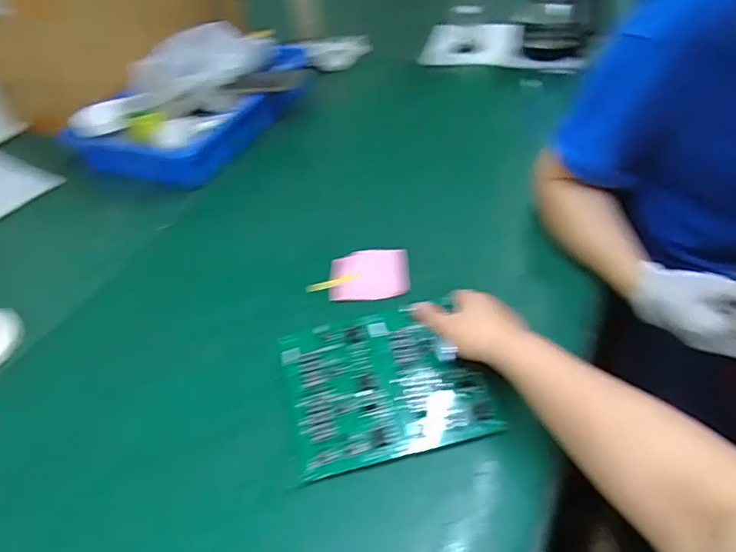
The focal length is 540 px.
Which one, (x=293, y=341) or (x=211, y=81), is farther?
(x=211, y=81)

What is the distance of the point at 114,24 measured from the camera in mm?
1028

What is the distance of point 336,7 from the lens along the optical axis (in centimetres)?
134.4

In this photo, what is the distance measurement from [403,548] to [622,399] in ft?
0.782

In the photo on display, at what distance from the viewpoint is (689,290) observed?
541 millimetres

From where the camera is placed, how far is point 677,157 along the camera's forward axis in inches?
28.33

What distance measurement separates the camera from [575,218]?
25.98 inches

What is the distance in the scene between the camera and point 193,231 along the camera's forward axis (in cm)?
84.2

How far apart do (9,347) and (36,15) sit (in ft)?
2.129

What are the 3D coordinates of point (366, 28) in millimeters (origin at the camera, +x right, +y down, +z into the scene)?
(-4, -613, 1337)

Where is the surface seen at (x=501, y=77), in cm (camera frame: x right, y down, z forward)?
(28.1, -42.0, 114.2)

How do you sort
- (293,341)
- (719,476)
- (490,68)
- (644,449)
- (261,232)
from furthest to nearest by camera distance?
(490,68)
(261,232)
(293,341)
(644,449)
(719,476)

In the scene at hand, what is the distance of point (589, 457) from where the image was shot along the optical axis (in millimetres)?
397

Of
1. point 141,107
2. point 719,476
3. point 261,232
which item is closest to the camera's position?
point 719,476

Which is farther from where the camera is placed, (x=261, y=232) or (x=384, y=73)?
(x=384, y=73)

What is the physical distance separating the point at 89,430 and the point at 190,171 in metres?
0.467

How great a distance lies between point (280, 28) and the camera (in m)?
1.452

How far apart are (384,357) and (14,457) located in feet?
1.340

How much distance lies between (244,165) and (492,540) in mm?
748

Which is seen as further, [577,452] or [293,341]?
[293,341]

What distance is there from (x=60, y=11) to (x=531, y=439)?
106.6 centimetres

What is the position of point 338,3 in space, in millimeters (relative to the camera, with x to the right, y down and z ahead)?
(-74, -674, 1335)

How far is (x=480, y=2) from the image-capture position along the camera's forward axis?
1.212 metres
